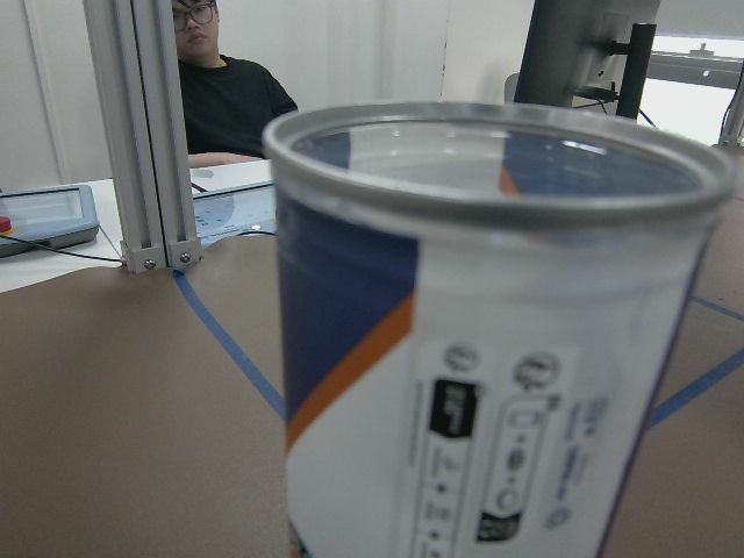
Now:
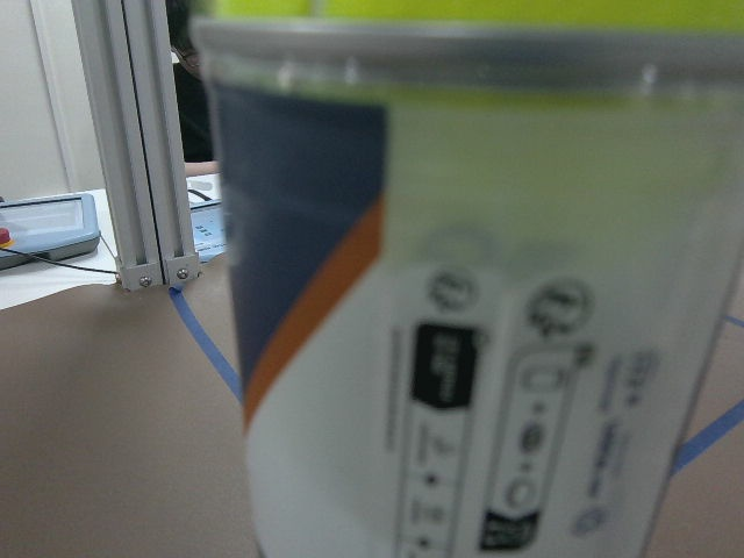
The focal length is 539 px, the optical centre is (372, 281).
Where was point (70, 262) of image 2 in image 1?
[70, 250]
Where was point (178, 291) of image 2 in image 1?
[181, 273]
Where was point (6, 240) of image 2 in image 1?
[7, 228]
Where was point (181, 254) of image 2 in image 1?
[184, 238]
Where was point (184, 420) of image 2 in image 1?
[191, 388]
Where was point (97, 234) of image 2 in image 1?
[95, 223]
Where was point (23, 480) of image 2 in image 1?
[45, 441]
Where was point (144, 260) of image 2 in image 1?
[149, 244]
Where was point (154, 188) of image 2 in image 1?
[158, 175]
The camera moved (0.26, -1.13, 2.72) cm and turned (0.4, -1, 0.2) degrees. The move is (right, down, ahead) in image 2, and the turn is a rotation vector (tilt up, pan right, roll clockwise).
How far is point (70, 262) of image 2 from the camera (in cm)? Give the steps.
Match in image 1: (70, 250)
Lens distortion: small
With the camera's turn undone = (70, 250) rotated by (-0.4, 1, -0.2) degrees = (82, 255)
Disparity in x = 82 − 70 = 12 px
Pixels from centre = 82 − 372 = -290 px
Depth = (focal length × move right − pixels from centre × move ahead) ÷ disparity = (539 × 0.26 − (-290) × 2.72) ÷ 12 = (140.14 − (-788.8)) ÷ 12 = 928.94 ÷ 12 = 77.4 cm
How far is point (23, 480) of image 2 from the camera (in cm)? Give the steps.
Match in image 1: (45, 441)
Lens distortion: small
With the camera's turn undone = (45, 441) rotated by (-0.4, 1, -0.2) degrees = (58, 445)
Disparity in x = 58 − 23 = 35 px
Pixels from centre = 58 − 372 = -314 px
Depth = (focal length × move right − pixels from centre × move ahead) ÷ disparity = (539 × 0.26 − (-314) × 2.72) ÷ 35 = (140.14 − (-854.08)) ÷ 35 = 994.22 ÷ 35 = 28.4 cm
